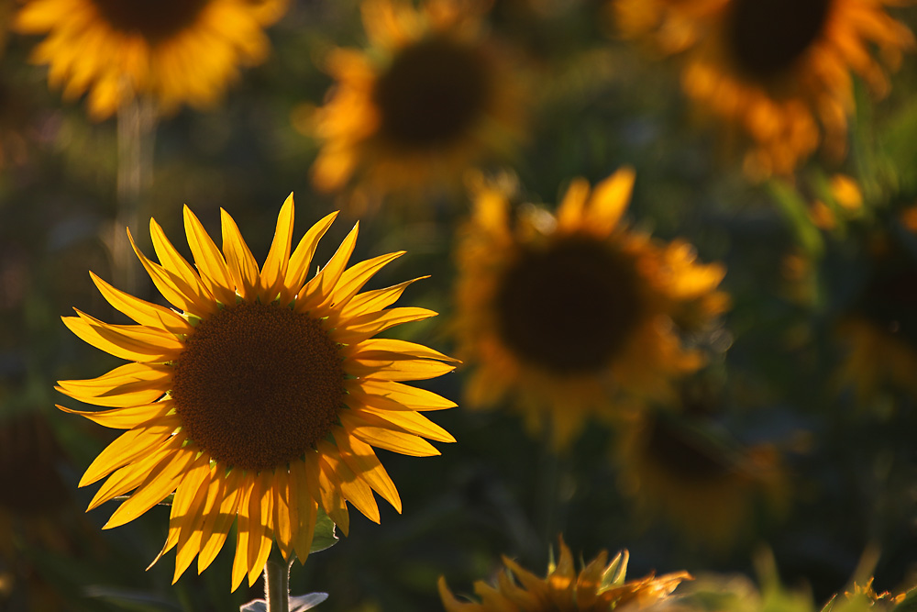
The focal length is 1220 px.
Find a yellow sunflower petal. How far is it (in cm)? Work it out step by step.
Location: (191, 513)
Edges: (173, 584), (202, 454)
Size in pixels = sqrt((202 - 173)^2 + (584 - 454)^2) = 133 px
Real size: about 5.9 cm
Depth = focal length * real size / size in pixels = 1220 * 5.9 / 133 = 54.1 cm
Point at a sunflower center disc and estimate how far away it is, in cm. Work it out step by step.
Location: (258, 384)
Edges: (179, 416), (338, 355)
Size in pixels = sqrt((338 - 179)^2 + (416 - 355)^2) = 170 px
Real size: about 7.6 cm
Depth = focal length * real size / size in pixels = 1220 * 7.6 / 170 = 54.5 cm
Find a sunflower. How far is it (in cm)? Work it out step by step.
Location: (257, 394)
Edges: (81, 482), (433, 314)
Size in pixels = sqrt((433 - 81)^2 + (482 - 314)^2) = 390 px
Real size: about 17.4 cm
Depth = focal length * real size / size in pixels = 1220 * 17.4 / 390 = 54.4 cm
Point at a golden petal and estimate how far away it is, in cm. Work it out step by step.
Location: (278, 253)
Edges: (267, 302), (292, 194)
Size in pixels = sqrt((292 - 267)^2 + (302 - 194)^2) = 111 px
Real size: about 4.9 cm
Depth = focal length * real size / size in pixels = 1220 * 4.9 / 111 = 53.9 cm
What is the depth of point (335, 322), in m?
0.55
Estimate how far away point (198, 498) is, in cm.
54.8
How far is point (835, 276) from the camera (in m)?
0.76
